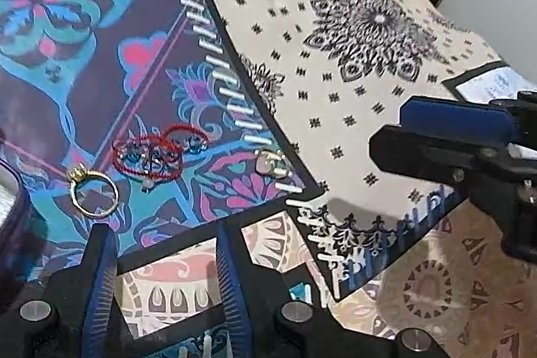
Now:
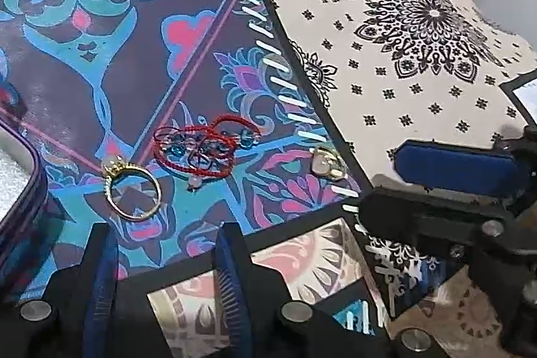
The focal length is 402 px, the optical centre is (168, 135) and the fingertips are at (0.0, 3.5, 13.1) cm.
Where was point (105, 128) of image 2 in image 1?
[70, 140]
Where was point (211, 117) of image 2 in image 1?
[164, 127]
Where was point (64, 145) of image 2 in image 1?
[36, 156]
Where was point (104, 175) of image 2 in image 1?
[69, 181]
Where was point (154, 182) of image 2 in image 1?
[112, 185]
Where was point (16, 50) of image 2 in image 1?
out of view
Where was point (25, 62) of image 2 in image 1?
[0, 86]
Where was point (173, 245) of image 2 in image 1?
[129, 238]
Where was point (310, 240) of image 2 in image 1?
[253, 231]
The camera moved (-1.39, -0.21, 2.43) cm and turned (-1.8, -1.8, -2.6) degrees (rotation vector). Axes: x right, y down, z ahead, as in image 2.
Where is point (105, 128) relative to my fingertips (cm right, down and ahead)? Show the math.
Match in image 1: (70, 140)
Lens distortion: small
Without the rotation = (70, 140) rotated by (1.8, 1.8, 2.6) degrees = (83, 123)
Disparity in x = 83 - 105 = -22 px
Pixels from centre = 83 - 168 = -85 px
Depth = (focal length * move right - pixels from centre * move ahead) / disparity = (402 * (-1.39) - (-85) * 2.43) / (-22) = (-558.78 - (-206.55)) / (-22) = -352.23 / (-22) = 16.0 cm
Right of the camera = (x - centre x) * depth / focal length = (105 - 168) * 16.0 / 402 = -2.5 cm
Down from the camera = (y - centre y) * depth / focal length = (128 - 135) * 16.0 / 402 = -0.3 cm
From the fingertips = (right, down, depth) - fingertips = (-2.5, -0.3, 16.0) - (0.0, 3.5, 13.1) = (-2.5, -3.8, 2.9) cm
Is that point where the fingertips would close? no
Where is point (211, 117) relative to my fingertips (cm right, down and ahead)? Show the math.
Match in image 1: (164, 127)
Lens distortion: small
Without the rotation = (164, 127) rotated by (1.8, 1.8, 2.6) degrees = (177, 114)
Disparity in x = 177 - 211 = -34 px
Pixels from centre = 177 - 168 = 9 px
Depth = (focal length * move right - pixels from centre * move ahead) / disparity = (402 * (-1.39) - 9 * 2.43) / (-34) = (-558.78 - 21.87) / (-34) = -580.65 / (-34) = 17.1 cm
Right of the camera = (x - centre x) * depth / focal length = (211 - 168) * 17.1 / 402 = 1.8 cm
Down from the camera = (y - centre y) * depth / focal length = (117 - 135) * 17.1 / 402 = -0.8 cm
From the fingertips = (right, down, depth) - fingertips = (1.8, -0.8, 17.1) - (0.0, 3.5, 13.1) = (1.8, -4.3, 4.0) cm
Is that point where the fingertips would close? no
